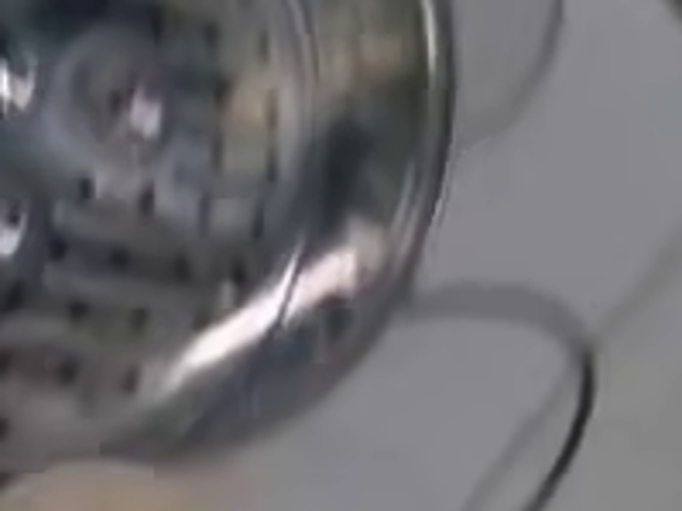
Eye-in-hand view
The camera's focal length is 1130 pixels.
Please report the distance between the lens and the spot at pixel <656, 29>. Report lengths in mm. approx. 841 millimeters
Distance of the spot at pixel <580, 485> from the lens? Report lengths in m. approx. 0.703 meters
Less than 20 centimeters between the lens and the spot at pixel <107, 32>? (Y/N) N
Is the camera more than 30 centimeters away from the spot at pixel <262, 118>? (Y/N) Y
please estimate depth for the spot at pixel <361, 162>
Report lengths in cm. approx. 43.3 centimeters
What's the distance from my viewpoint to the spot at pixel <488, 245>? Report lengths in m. approx. 0.721 meters
